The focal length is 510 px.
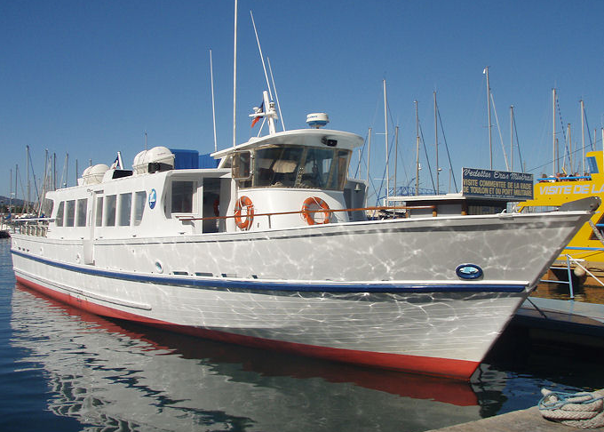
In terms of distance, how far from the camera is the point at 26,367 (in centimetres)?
843

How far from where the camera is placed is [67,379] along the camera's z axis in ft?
25.9

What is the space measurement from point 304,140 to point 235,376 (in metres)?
4.18

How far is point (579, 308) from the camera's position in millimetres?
10316

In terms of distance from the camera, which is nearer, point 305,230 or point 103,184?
point 305,230

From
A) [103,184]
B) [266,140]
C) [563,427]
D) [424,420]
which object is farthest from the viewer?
[103,184]

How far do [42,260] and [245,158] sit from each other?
9.49 metres

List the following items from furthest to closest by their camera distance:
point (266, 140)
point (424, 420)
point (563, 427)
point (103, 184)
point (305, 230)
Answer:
point (103, 184) > point (266, 140) > point (305, 230) > point (424, 420) > point (563, 427)

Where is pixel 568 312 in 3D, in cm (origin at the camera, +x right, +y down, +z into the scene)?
(523, 190, 995)

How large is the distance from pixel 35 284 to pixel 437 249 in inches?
568

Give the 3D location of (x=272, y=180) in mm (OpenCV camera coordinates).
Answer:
(-540, -653, 9182)

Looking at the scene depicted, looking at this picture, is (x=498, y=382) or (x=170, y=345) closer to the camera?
(x=498, y=382)

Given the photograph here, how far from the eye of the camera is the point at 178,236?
9.39 metres

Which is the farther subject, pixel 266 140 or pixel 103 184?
pixel 103 184

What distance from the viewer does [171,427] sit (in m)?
6.08

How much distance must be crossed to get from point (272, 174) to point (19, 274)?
13.6 m

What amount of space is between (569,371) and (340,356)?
388cm

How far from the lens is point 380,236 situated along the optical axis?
6.97 m

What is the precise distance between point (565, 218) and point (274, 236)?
13.2 feet

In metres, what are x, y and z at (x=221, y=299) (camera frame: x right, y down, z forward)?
(-1.37, 1.41, 8.62)

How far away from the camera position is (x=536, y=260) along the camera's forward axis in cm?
638

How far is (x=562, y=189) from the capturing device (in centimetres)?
1867

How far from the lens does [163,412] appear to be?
652 centimetres
